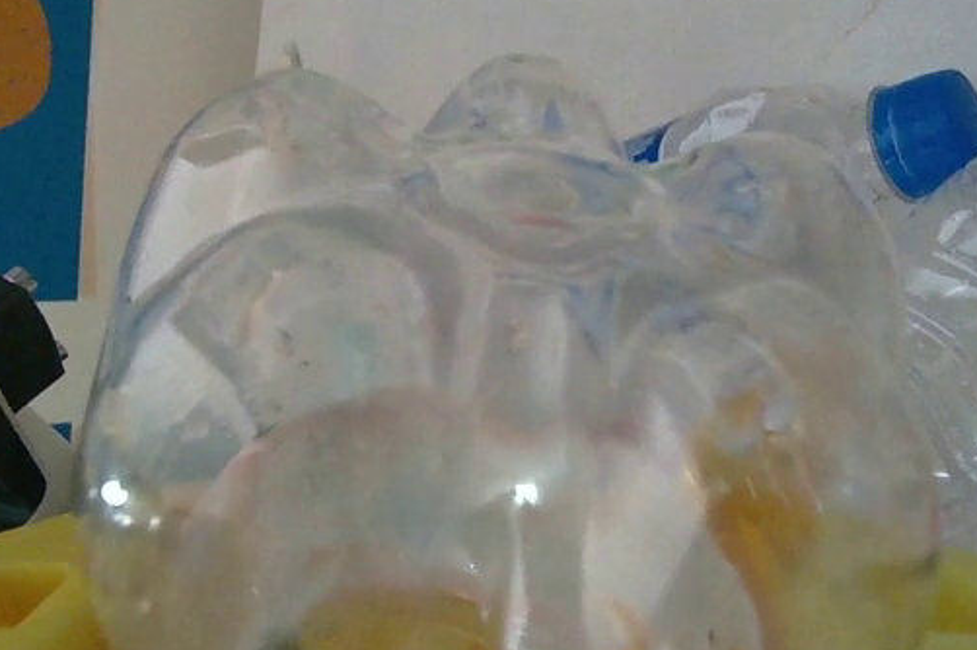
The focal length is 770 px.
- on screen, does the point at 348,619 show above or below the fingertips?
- below
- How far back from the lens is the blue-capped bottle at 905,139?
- 18.7 cm
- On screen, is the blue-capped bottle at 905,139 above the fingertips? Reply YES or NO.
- YES
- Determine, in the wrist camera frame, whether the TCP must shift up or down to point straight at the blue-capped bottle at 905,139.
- up
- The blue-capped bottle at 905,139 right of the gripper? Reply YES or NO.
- YES
